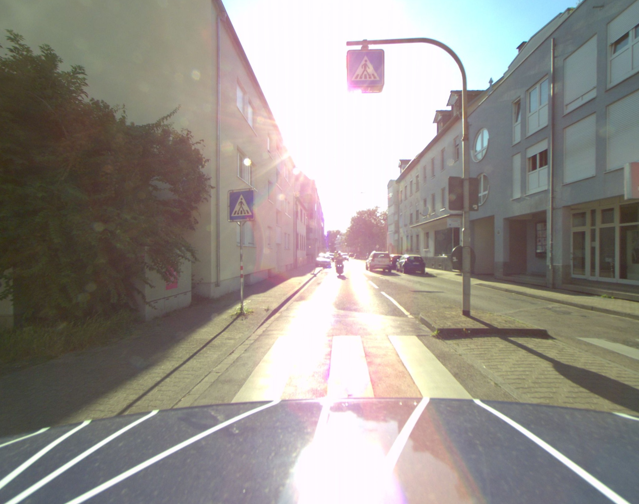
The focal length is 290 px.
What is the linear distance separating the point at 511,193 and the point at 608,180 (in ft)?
17.3

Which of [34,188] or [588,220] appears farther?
[588,220]

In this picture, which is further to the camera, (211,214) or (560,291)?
(560,291)

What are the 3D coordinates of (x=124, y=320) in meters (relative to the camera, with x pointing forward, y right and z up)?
(6.03, -3.97, -1.42)

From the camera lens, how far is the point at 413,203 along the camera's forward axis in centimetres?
3272

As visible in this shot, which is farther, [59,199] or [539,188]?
[539,188]

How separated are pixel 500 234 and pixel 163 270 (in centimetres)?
1628

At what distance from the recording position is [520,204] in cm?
1405

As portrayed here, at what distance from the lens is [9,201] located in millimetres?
4492

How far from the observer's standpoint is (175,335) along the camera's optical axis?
7515 millimetres

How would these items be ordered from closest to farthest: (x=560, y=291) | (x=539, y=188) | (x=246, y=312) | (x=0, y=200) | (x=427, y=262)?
1. (x=0, y=200)
2. (x=246, y=312)
3. (x=560, y=291)
4. (x=539, y=188)
5. (x=427, y=262)

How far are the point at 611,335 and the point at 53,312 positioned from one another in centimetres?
1308

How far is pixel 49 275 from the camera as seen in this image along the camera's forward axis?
4.73m

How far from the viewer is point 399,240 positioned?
1547 inches

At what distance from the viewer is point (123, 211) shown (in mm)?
6005

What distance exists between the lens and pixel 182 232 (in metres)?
8.70

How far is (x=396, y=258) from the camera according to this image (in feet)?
153

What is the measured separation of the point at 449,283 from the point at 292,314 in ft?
58.0

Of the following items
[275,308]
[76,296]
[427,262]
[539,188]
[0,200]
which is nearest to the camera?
[0,200]

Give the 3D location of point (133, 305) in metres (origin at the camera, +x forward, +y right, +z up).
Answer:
(6.22, -3.92, -1.13)

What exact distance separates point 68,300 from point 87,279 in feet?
1.71

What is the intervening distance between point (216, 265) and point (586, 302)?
589 inches

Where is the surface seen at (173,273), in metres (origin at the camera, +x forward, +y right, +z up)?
(7.30, -3.61, -0.55)
